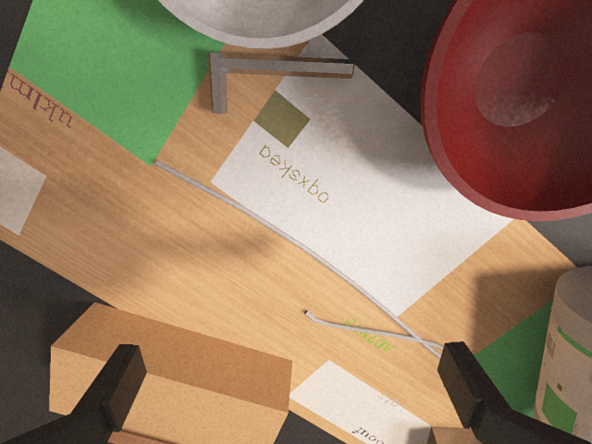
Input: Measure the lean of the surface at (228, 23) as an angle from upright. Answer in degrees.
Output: 29
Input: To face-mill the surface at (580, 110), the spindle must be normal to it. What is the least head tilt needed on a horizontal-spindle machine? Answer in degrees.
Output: 56
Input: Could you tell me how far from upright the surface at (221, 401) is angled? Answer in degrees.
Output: 90
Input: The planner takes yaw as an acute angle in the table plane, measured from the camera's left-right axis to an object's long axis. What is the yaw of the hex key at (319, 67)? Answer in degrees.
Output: 2
